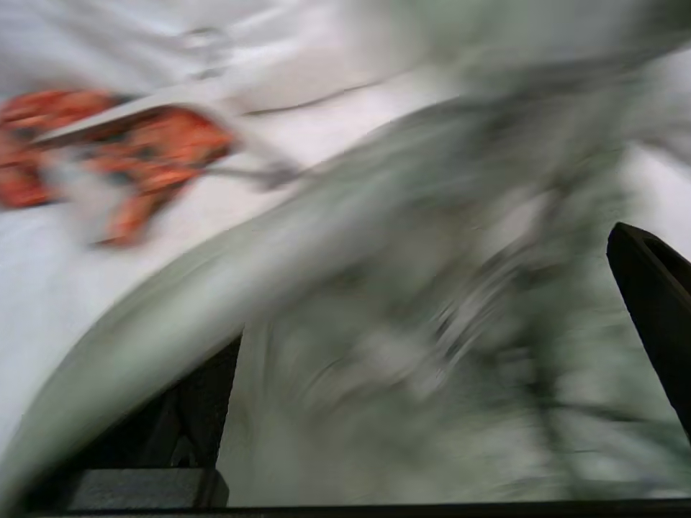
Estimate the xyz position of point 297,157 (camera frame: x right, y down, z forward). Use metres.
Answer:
(-0.072, -0.157, 0.733)

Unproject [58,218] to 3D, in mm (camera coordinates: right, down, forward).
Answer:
(-389, -55, 677)

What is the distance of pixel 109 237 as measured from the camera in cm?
60.8

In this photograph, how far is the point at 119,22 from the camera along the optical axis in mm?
764

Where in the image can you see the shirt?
[390, 301]

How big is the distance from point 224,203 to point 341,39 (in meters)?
0.346

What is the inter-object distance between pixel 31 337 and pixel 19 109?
463 millimetres

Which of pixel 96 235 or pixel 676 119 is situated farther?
pixel 676 119

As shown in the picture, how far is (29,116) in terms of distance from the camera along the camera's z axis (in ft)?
2.624

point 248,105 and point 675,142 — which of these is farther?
point 675,142

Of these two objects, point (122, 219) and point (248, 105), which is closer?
point (122, 219)

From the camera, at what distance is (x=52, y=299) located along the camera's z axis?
575 mm

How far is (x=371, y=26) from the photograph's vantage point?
79.3cm

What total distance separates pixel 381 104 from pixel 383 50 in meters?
0.098

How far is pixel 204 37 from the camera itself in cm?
76.3

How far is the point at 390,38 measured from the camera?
82.1 centimetres

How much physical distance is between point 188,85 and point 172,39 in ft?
0.248

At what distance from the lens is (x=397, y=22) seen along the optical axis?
81.4 cm
